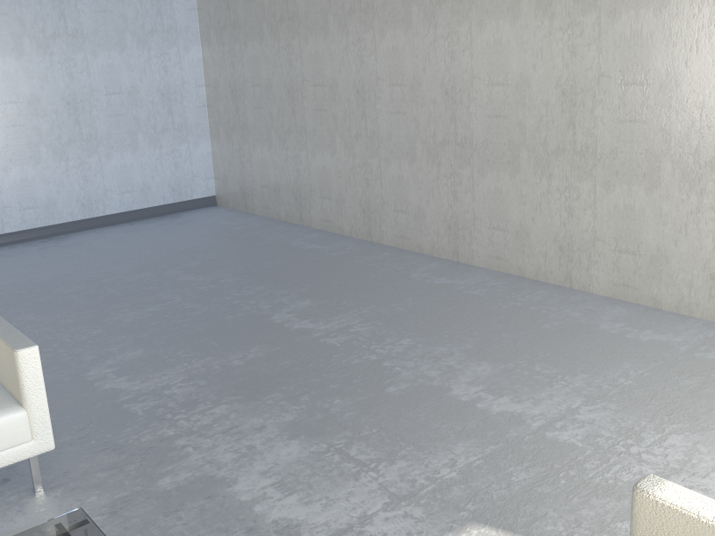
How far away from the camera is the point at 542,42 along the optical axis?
4.92m

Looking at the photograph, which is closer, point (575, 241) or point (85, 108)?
point (575, 241)

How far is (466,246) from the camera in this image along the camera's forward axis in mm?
5809

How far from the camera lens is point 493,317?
4.70 metres

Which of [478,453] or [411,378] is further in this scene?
[411,378]

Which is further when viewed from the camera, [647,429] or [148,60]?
[148,60]

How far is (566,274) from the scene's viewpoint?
16.9 feet

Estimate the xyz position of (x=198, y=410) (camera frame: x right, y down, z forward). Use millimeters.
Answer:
(-749, 674, 3651)

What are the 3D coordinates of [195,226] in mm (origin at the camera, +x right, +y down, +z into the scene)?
(-1599, -406, 7604)

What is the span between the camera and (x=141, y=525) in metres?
2.78

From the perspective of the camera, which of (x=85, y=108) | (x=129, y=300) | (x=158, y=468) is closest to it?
(x=158, y=468)

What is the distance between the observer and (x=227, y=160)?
8235mm

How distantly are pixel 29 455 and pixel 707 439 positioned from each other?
2.68m

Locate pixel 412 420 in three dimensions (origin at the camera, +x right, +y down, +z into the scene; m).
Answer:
(0.24, 0.68, 3.47)

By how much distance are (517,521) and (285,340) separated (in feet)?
6.77

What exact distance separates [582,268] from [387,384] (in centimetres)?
187

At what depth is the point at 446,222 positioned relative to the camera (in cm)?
591

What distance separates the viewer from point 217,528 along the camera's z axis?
2.74 meters

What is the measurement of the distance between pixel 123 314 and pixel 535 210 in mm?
2827

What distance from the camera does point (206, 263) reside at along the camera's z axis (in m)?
6.23

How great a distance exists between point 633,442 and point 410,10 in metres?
3.70

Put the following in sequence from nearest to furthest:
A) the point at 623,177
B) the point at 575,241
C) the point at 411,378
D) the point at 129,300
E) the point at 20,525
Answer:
the point at 20,525 → the point at 411,378 → the point at 623,177 → the point at 575,241 → the point at 129,300

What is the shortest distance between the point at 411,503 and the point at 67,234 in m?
5.75
